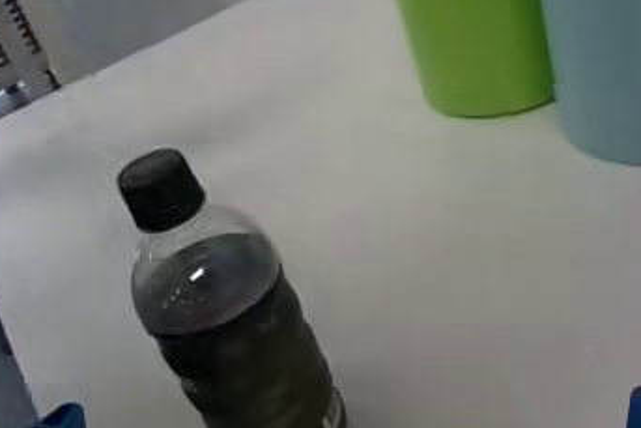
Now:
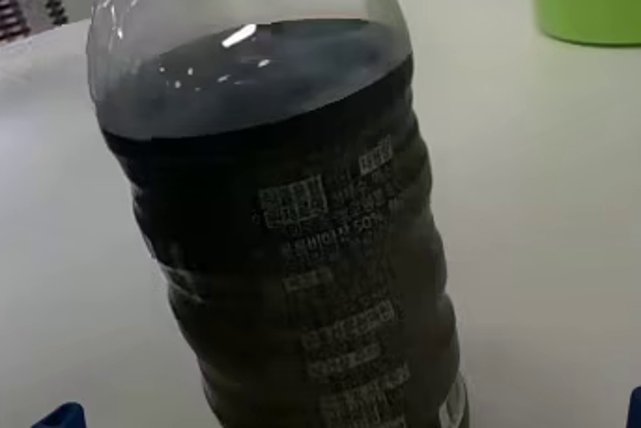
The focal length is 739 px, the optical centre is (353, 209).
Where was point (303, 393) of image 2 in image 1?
[250, 425]
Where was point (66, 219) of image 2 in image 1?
[94, 295]
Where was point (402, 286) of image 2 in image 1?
[291, 372]
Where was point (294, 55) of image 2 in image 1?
[224, 291]
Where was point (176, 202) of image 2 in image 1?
[180, 354]
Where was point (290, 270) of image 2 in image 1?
[235, 376]
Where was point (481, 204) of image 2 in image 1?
[367, 268]
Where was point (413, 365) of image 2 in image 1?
[303, 404]
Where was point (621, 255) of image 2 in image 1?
[445, 303]
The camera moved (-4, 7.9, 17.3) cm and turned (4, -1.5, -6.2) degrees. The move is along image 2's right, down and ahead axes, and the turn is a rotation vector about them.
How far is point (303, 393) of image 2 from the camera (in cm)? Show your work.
Same point in image 1: (250, 425)
Lens distortion: small
Corrected for the turn = (250, 425) rotated by (-4, 1.5, 6.2) degrees = (242, 470)
Parallax in y = 470 - 393 = 77 px
Pixels from centre = 470 - 209 = 261 px
Depth = (focal length * move down - pixels from centre * move ahead) / parallax = (739 * 7.9 - 261 * 17.3) / 77 = (5838.1 - 4515.3) / 77 = 1322.8 / 77 = 17.2 cm
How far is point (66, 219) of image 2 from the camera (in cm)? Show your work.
Same point in image 1: (94, 295)
Lens distortion: small
Corrected for the turn = (94, 295) rotated by (-4, 1.5, 6.2) degrees = (103, 319)
Parallax in y = 319 - 219 = 100 px
Pixels from centre = 319 - 209 = 110 px
Depth = (focal length * move down - pixels from centre * move ahead) / parallax = (739 * 7.9 - 110 * 17.3) / 100 = (5838.1 - 1903) / 100 = 3935.1 / 100 = 39.4 cm
